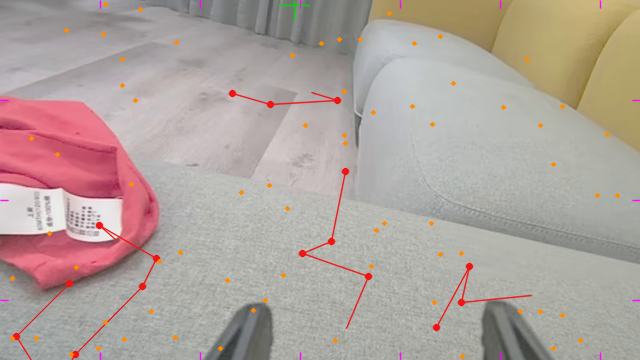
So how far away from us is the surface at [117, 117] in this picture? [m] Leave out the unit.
1.64
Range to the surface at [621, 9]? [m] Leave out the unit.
1.59
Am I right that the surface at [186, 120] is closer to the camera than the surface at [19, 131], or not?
No.
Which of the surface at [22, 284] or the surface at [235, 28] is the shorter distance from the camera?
surface at [22, 284]
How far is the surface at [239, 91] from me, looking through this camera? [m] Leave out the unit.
2.22
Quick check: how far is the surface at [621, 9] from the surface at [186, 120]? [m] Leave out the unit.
1.34
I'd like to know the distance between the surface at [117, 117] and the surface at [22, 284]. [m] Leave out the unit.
1.47
